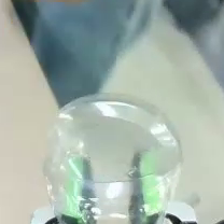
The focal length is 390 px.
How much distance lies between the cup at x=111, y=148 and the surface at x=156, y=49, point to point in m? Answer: Approx. 1.797 m
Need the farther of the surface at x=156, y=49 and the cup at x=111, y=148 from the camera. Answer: The surface at x=156, y=49
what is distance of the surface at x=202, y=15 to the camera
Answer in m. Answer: Approx. 1.982 m
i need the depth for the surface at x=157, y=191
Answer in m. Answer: Approx. 0.116 m
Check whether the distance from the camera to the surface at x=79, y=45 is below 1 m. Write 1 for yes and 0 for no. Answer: 1
